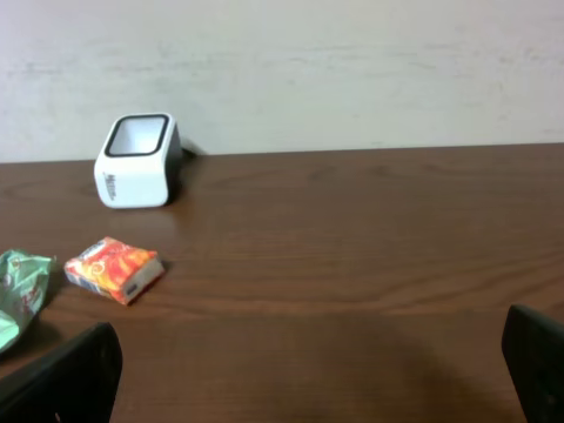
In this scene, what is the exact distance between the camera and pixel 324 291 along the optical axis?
0.339 meters

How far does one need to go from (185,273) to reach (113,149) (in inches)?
8.40

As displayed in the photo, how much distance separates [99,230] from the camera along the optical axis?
455 mm

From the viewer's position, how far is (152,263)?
13.92 inches

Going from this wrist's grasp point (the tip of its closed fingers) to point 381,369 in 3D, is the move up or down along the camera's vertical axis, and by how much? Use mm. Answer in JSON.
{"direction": "down", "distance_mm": 78}

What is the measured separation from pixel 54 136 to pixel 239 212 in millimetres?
372

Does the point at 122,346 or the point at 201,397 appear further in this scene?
the point at 122,346

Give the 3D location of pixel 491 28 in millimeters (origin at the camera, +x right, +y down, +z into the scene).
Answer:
(286, -249, 501)

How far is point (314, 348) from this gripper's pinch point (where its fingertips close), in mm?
208

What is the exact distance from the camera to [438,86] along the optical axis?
545 millimetres

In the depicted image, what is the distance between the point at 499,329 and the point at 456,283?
0.055 m

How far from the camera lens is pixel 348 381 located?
263 mm

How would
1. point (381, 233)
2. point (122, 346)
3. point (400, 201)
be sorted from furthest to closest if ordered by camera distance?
point (400, 201), point (381, 233), point (122, 346)

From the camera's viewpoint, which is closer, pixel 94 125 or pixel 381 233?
pixel 381 233

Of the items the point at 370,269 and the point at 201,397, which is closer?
the point at 201,397

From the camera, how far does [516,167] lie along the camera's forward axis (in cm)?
51.8

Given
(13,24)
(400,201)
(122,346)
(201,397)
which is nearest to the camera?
(201,397)

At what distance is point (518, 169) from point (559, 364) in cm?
52.5

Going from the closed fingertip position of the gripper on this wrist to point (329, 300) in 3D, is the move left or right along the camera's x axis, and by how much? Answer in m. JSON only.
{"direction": "right", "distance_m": 0.037}

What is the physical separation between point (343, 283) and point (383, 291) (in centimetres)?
3.6

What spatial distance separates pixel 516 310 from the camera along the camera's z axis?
88mm

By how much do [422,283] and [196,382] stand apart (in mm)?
206

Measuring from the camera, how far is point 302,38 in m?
0.523

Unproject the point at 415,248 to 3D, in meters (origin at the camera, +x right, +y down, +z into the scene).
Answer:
(0.136, 0.038, 0.382)

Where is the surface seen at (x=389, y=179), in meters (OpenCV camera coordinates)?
(0.147, -0.044, 0.513)

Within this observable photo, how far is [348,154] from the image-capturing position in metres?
0.591

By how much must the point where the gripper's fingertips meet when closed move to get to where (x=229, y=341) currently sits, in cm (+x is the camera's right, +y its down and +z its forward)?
(-4.5, 6.8, 20.7)
